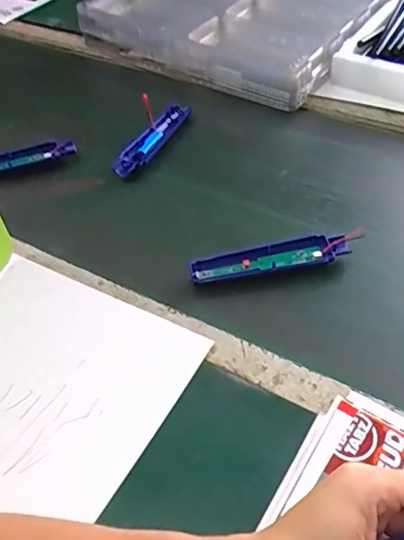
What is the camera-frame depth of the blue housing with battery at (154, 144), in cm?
72.4
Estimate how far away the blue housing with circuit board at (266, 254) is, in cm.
57.0
